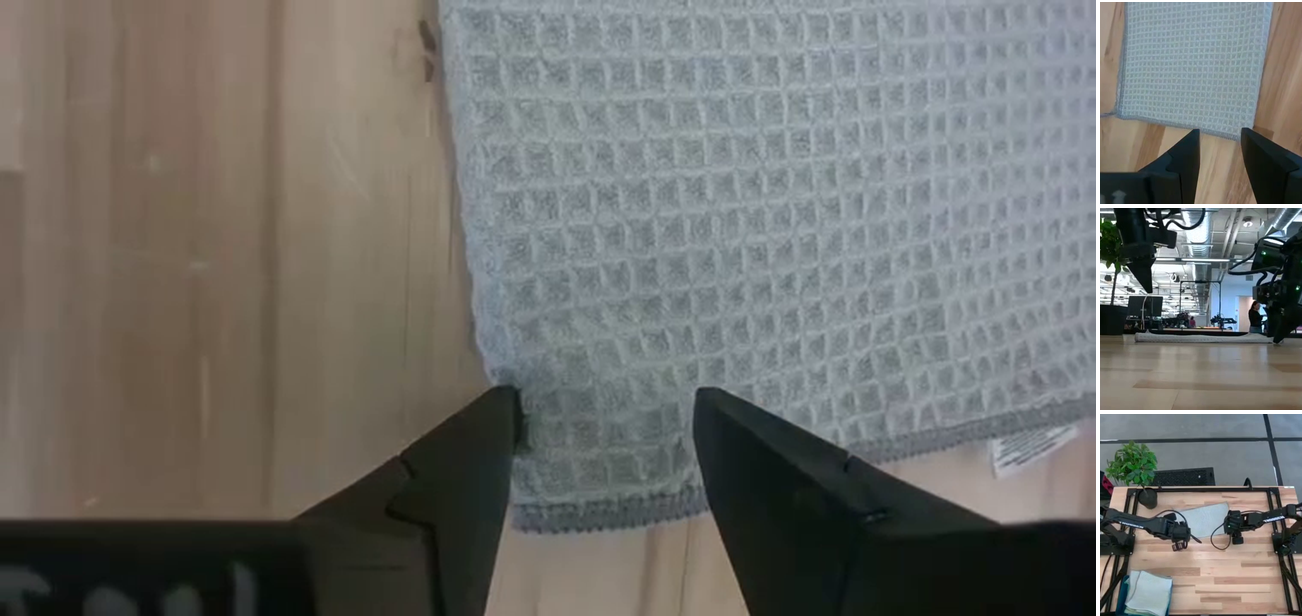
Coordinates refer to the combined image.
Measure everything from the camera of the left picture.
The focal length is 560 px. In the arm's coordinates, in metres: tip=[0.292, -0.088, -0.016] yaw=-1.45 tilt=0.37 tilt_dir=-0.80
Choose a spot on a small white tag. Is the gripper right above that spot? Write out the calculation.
Small white tag: at (1032, 449)
Where the gripper would land: (604, 406)
Offset right in the picture ≈ 0.123 m
Offset up in the picture ≈ -0.024 m
Picture right, in the arm's axes = (cos(yaw), sin(yaw)) = (cos(-1.45), sin(-1.45)) = (0.121, -0.993)
Picture up, in the arm's axes = (-sin(yaw), cos(yaw)) = (0.993, 0.121)
Move = offset right · picture right + offset up · picture up = 0.123 · (0.121, -0.993) + (-0.024) · (0.993, 0.121) = (-0.009, -0.125) m
Target = tip + move = (0.292, -0.088) + (-0.009, -0.125) = (0.283, -0.213) m
Distance to move = √((-0.009)² + (-0.125)²) = 0.125 m
Lined up (within 0.02 m)? 0.125 ≥ 0.02, so no
